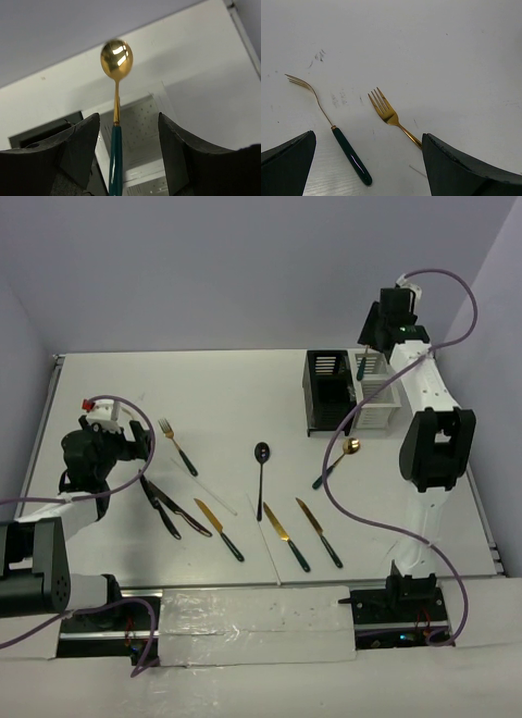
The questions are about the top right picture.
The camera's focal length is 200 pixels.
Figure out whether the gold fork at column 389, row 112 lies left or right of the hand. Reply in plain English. Relative to the gripper, the gold fork at column 389, row 112 is on the right.
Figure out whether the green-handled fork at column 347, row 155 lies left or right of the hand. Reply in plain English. Relative to the gripper, the green-handled fork at column 347, row 155 is on the left.
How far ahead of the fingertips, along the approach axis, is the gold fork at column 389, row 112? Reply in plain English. Looking down the gripper's axis, the fingertips are behind the gold fork at column 389, row 112 by 10.3 centimetres.
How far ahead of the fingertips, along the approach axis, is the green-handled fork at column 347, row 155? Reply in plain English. Measured along the approach axis, the fingertips are short of the green-handled fork at column 347, row 155 by 3.7 centimetres.
